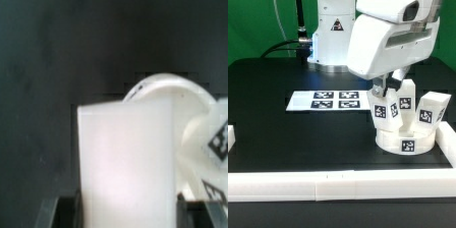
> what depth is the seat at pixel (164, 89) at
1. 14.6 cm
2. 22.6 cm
1. 14.6 cm
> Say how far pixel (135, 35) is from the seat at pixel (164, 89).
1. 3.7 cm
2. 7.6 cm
1. 3.7 cm
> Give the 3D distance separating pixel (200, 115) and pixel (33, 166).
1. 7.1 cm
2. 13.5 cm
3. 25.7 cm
2. 13.5 cm
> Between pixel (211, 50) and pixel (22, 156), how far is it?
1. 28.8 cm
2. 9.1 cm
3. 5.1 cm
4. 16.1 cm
4. 16.1 cm
